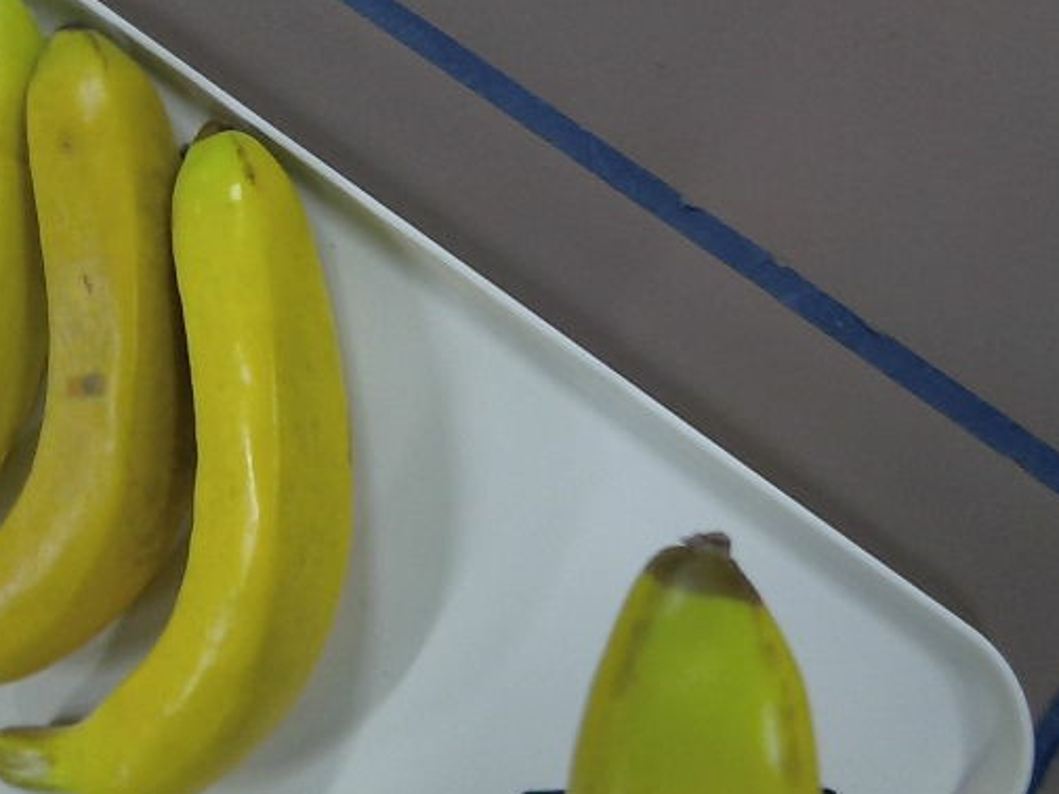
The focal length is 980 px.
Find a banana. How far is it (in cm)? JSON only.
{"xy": [696, 721], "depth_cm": 14.7}
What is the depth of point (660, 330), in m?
0.287
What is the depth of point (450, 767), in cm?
27.6
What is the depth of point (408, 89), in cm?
30.0
